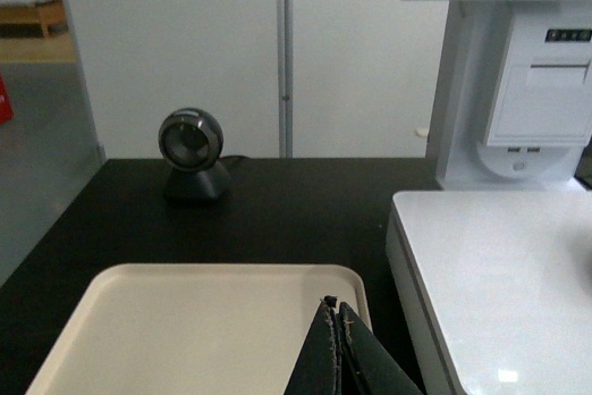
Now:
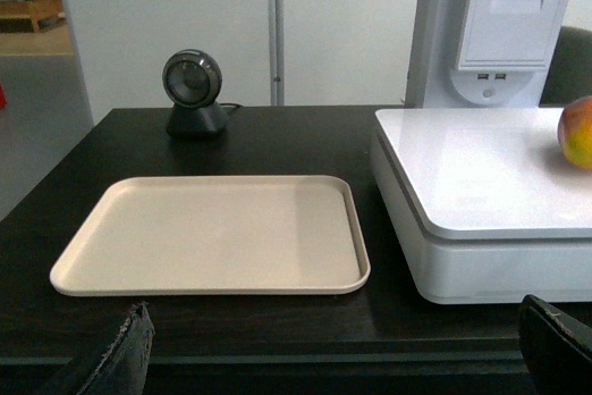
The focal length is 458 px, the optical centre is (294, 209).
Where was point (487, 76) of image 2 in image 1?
[518, 149]
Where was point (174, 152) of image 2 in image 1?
[171, 220]
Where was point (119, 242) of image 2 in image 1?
[101, 357]
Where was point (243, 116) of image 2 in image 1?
[247, 171]
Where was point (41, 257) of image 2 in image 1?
[11, 378]
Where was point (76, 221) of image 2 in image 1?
[55, 323]
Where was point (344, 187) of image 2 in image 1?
[356, 282]
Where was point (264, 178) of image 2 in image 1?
[267, 267]
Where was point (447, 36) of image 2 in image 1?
[474, 106]
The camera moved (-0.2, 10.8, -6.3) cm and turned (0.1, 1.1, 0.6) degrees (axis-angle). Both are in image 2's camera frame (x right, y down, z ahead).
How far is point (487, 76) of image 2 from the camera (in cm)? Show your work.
Same point in image 1: (518, 149)
Lens distortion: small
Without the rotation = (518, 149) rotated by (-0.1, -1.1, -0.6) degrees = (507, 148)
Disparity in y = 148 - 76 = 72 px
Pixels from centre = 148 - 209 = -61 px
Depth = (focal length · move down - pixels from centre · move ahead) / disparity = (458 · 10.8 - (-61) · (-6.3)) / 72 = (4946.4 - 384.3) / 72 = 4562.1 / 72 = 63.4 cm
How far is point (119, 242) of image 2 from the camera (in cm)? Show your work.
Same point in image 1: (101, 357)
Lens distortion: small
Without the rotation = (101, 357) rotated by (-0.1, -1.1, -0.6) degrees = (92, 361)
Disparity in y = 361 - 242 = 119 px
Pixels from centre = 361 - 209 = 152 px
Depth = (focal length · move down - pixels from centre · move ahead) / disparity = (458 · 10.8 - 152 · (-6.3)) / 119 = (4946.4 - (-957.6)) / 119 = 5904 / 119 = 49.6 cm
